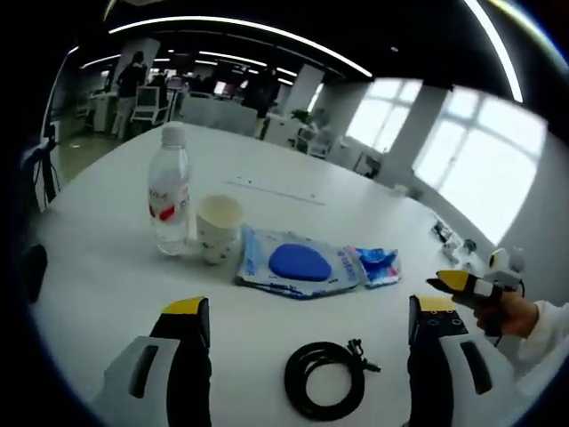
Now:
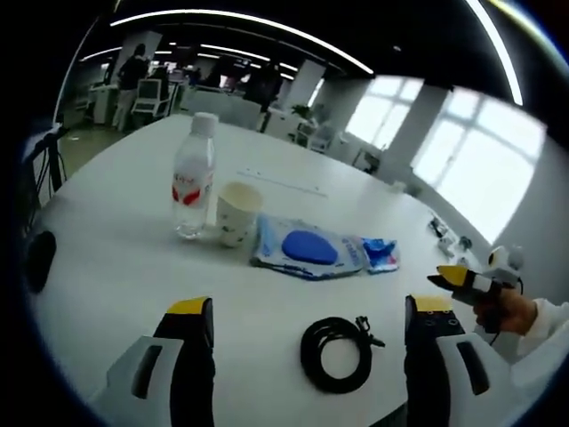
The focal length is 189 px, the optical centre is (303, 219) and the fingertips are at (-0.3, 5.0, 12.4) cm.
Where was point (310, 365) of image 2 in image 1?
[295, 393]
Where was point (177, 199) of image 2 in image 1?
[154, 215]
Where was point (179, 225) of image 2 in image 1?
[159, 241]
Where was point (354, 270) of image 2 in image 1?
[349, 287]
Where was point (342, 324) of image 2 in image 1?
[333, 348]
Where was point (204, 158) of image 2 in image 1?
[177, 171]
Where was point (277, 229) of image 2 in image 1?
[265, 244]
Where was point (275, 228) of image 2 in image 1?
[262, 242]
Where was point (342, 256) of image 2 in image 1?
[336, 271]
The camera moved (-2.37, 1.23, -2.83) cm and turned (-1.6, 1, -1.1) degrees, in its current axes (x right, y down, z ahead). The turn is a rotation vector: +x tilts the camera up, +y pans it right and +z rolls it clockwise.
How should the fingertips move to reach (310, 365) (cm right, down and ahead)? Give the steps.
In image 1: (295, 393)
Lens distortion: too large to triangulate
Estimated depth ≈ 17.0 cm
Right of the camera ≈ 0.9 cm
Down from the camera ≈ 16.9 cm
Offset = (right, down, depth) - fingertips = (0.9, 16.9, 17.0) - (-0.3, 5.0, 12.4) = (1.2, 11.9, 4.6) cm
If I closed now, would that point be between the fingertips? no
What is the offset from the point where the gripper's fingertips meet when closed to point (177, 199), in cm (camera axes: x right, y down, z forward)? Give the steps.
In image 1: (154, 215)
Lens distortion: too large to triangulate
Estimated depth ≈ 20.5 cm
Right of the camera ≈ -16.4 cm
Down from the camera ≈ -2.5 cm
Offset = (right, down, depth) - fingertips = (-16.4, -2.5, 20.5) - (-0.3, 5.0, 12.4) = (-16.1, -7.5, 8.1) cm
If I closed now, would that point be between the fingertips? no
